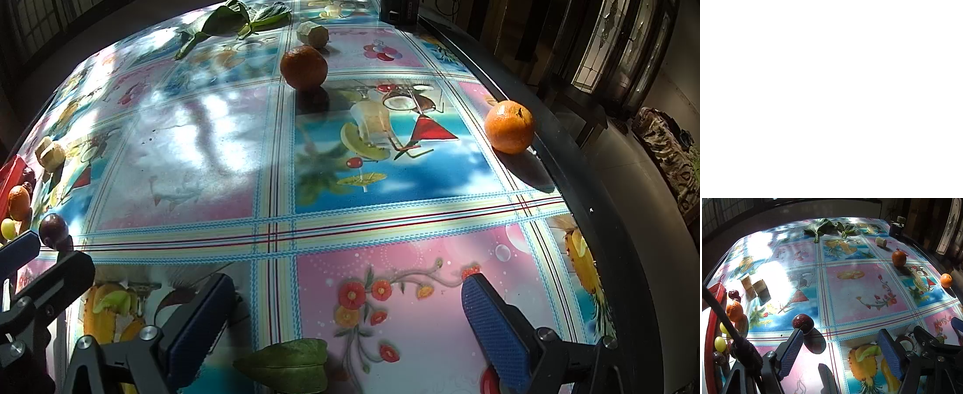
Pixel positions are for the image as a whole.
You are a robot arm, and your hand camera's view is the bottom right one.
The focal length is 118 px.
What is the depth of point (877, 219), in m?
0.467
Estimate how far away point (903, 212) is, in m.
0.973
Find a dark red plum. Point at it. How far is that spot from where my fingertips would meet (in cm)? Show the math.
Where the fingertips would meet: at (840, 329), depth ≈ 13.1 cm
Dark red plum: at (803, 323), depth ≈ 13.5 cm
Ahead = object depth − fingertip depth = 13.5 − 13.1 = 0.4 cm
Right of the fingertips ≈ -4.5 cm
Down from the fingertips ≈ -0.5 cm
Total distance = √(ahead² + right² + down²) = √(0.4² + (-4.5)² + (-0.5)²) = 4.5 cm
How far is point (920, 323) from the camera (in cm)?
15.9
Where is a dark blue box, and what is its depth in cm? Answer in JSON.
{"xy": [895, 228], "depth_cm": 35.2}
